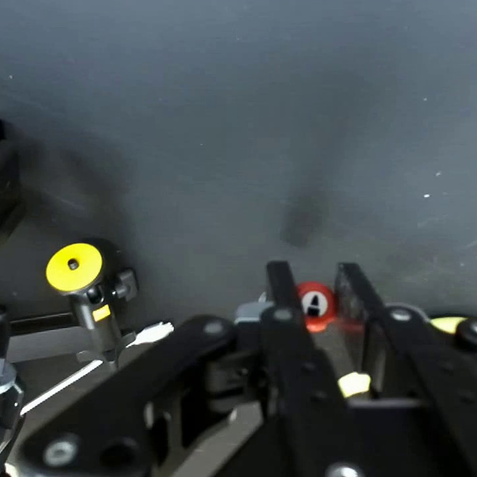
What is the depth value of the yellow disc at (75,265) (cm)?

Around 29.1 centimetres

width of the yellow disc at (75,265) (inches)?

Around 1.3 inches

